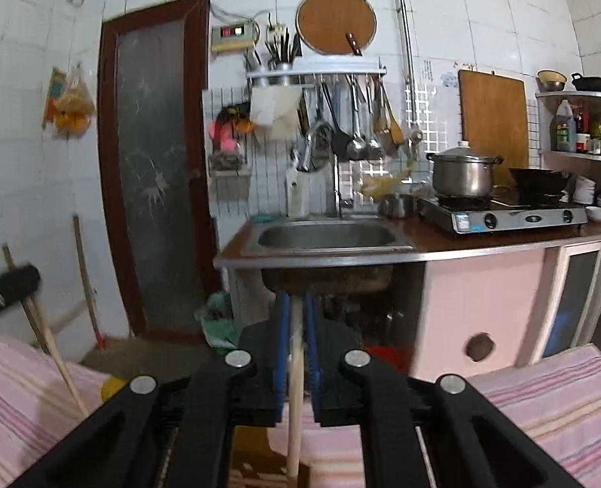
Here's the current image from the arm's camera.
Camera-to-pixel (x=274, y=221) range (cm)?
127.8
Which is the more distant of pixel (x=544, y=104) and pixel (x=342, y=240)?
pixel (x=544, y=104)
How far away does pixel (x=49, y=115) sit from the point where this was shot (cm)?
110.3
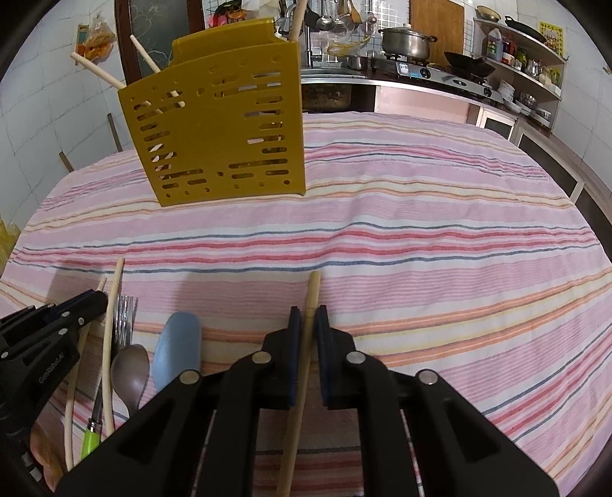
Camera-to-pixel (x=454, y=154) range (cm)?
24.8
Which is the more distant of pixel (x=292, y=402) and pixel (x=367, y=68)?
pixel (x=367, y=68)
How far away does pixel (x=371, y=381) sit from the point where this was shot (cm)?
6.3
